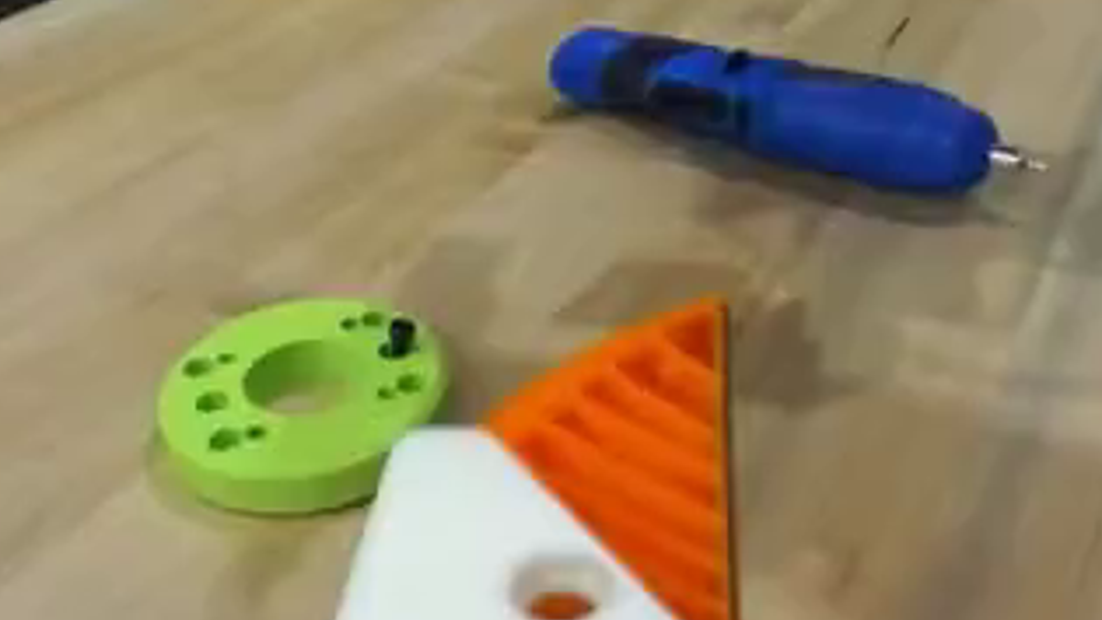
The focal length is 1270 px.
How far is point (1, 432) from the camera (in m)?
0.41
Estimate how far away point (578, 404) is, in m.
0.17
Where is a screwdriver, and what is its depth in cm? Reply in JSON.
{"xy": [893, 134], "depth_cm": 52.4}
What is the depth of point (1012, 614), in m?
0.36
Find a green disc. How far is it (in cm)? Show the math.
Location: (295, 394)
Edges: (159, 408), (435, 408)
Size in pixels = 435 - 159 = 276 px
True size ≈ 8.4 cm
Distance = focal length · true size / size in pixels = 1270 · 8.4 / 276 = 38.7 cm
